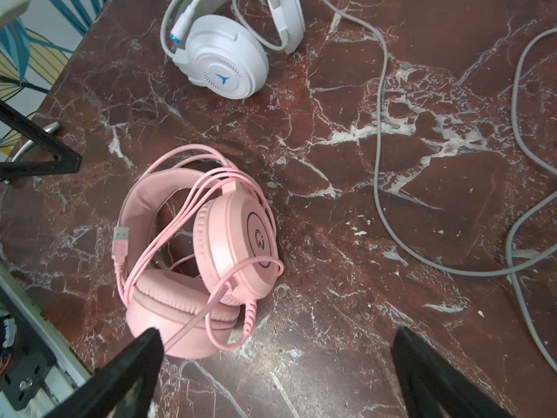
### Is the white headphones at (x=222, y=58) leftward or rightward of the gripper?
left

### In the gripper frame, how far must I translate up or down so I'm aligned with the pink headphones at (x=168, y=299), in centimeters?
6.5 down

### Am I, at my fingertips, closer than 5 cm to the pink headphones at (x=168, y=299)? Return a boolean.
false

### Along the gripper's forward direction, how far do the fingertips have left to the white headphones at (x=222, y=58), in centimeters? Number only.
23.9

